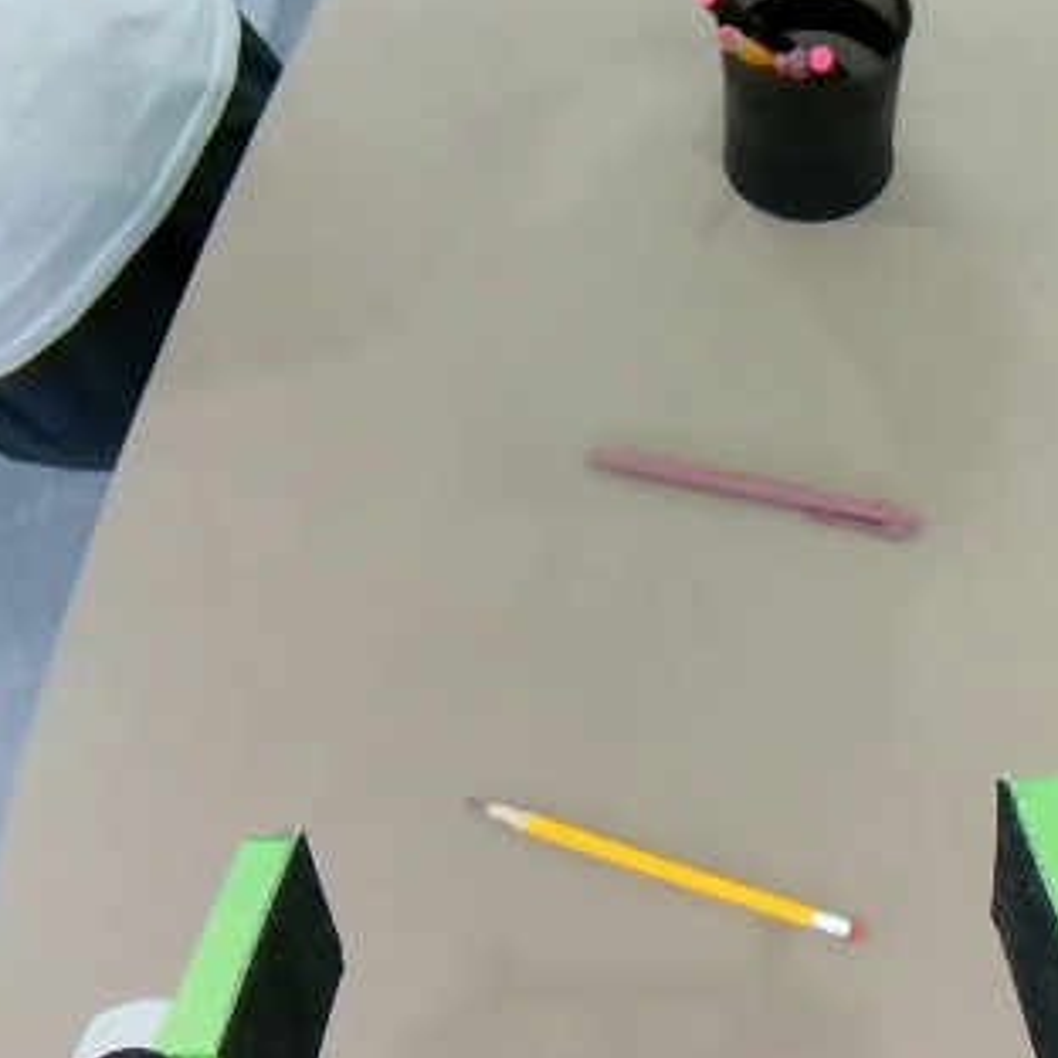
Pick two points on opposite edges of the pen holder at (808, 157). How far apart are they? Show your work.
Real size ≈ 7.1 cm
Opposite edges: (727, 83), (896, 83)
Apparent size = 896 - 727 = 169 px
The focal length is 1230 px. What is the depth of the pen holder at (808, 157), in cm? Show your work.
Distance = focal length · real size / apparent size = 1230 · 7.1 / 169 = 51.7 cm
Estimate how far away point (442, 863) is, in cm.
47.0
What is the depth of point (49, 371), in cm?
78.4
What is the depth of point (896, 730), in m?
0.47
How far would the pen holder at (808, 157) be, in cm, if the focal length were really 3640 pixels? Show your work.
Distance = focal length · real size / apparent size = 3640 · 7.1 / 169 = 152.9 cm
